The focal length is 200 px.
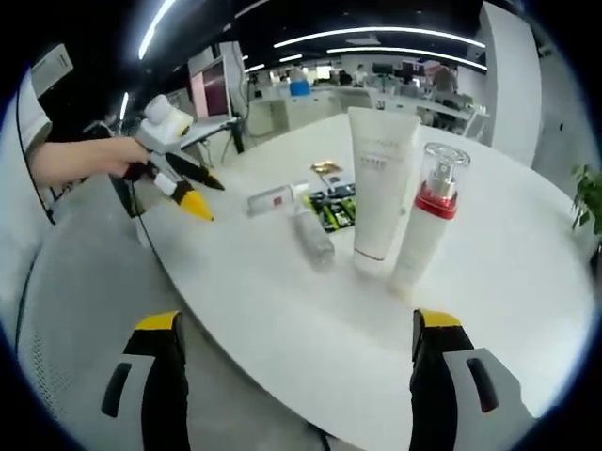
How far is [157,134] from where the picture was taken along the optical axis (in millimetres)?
205

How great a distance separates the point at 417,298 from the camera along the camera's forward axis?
19.7 cm

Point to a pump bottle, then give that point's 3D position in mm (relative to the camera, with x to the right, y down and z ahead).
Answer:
[426, 225], at (105, -1, 139)

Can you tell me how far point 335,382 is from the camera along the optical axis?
145mm

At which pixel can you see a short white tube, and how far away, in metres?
[272,199], 0.363 metres

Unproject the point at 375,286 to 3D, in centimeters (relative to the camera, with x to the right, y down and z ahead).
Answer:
(9.5, 7.2, 22.2)

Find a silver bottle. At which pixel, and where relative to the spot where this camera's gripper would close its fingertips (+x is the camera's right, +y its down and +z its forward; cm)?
(311,238), offset (0.8, -4.0, 13.7)

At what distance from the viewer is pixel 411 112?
66.93 inches

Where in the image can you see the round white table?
[507, 282]

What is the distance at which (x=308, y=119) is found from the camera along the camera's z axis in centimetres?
252.7

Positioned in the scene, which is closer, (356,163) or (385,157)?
(385,157)

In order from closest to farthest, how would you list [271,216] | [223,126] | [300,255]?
1. [300,255]
2. [271,216]
3. [223,126]

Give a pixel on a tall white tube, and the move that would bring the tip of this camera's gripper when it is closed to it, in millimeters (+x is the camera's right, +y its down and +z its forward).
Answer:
(379,183), offset (60, -93, 33)

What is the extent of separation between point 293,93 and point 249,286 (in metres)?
3.202

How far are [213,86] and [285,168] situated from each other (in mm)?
454

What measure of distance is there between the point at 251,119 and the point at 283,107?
71.0cm

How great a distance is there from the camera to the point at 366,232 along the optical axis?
0.200 m

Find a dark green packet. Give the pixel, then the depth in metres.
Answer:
(334, 206), 0.347 metres

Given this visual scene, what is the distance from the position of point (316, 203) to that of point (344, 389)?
299 mm

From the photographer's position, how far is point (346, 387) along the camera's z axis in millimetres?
139

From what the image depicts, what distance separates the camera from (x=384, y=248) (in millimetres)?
204

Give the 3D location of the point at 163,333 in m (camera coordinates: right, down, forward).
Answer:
(-0.066, 0.052, 0.071)

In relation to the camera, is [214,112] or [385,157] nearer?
[385,157]
